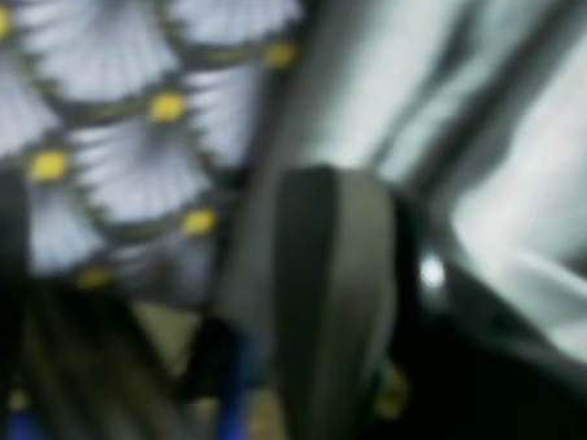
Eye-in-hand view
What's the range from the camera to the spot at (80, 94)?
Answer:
approximately 13.0 centimetres
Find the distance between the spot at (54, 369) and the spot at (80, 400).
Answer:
approximately 3.1 centimetres
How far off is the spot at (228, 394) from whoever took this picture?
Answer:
approximately 24.8 centimetres
